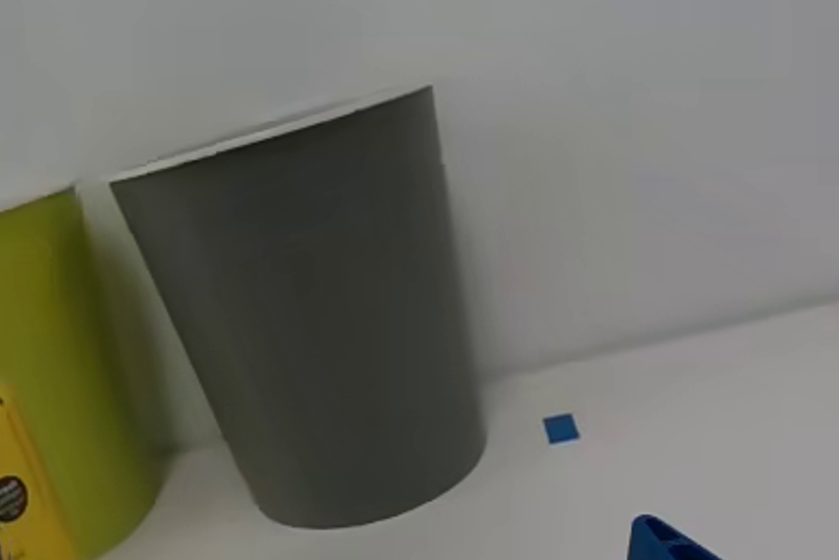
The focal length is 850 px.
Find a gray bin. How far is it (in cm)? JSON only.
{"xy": [325, 310], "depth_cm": 44.8}
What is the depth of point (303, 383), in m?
0.464
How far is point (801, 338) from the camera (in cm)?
56.3
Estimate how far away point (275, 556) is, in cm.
48.5
